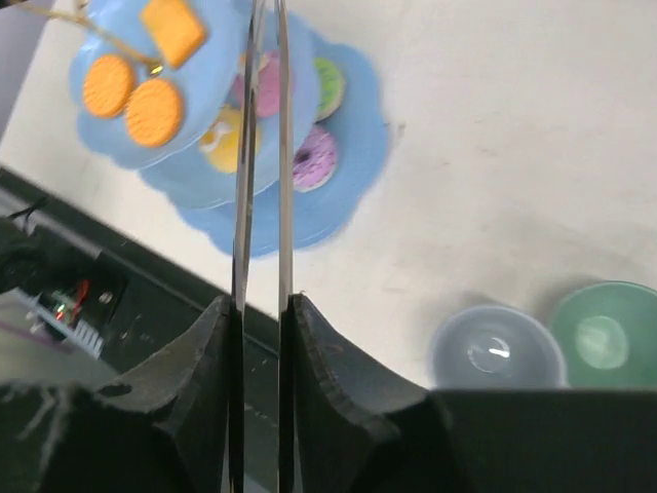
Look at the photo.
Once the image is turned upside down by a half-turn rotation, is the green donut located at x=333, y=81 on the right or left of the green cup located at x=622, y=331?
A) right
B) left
A
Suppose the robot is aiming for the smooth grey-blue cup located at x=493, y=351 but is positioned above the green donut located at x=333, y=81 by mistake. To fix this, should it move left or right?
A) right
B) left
A
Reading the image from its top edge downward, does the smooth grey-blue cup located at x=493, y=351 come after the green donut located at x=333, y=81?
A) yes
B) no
A
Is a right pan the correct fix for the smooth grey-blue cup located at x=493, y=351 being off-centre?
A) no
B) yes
B
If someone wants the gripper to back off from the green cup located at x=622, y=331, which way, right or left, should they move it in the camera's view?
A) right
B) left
B
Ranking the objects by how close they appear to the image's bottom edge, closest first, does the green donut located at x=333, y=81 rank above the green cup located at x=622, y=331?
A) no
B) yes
A
